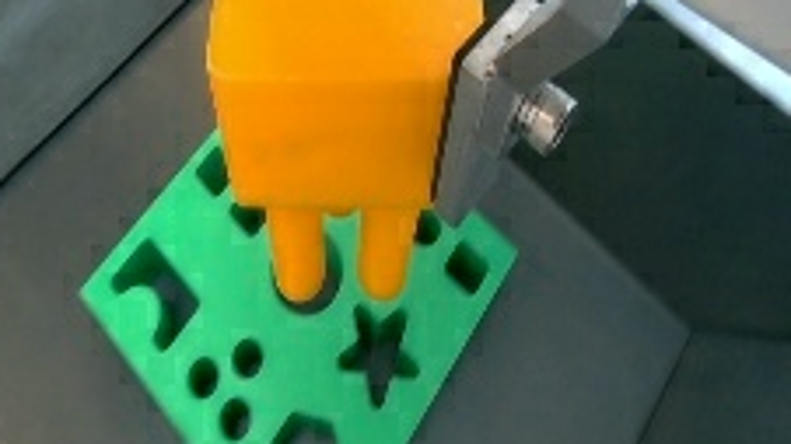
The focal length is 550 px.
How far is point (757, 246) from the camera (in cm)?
35.4
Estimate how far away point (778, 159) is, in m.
0.319
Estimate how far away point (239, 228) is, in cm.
41.2
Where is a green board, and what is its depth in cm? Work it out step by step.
Position in the image: (302, 417)
Edges: (115, 248), (417, 425)
Apparent span = sqrt((417 - 115)**2 + (425 - 248)**2) = 350 px
Real span ~ 23.9 cm
Depth = focal length * real span / apparent span = 550 * 23.9 / 350 = 37.6 cm
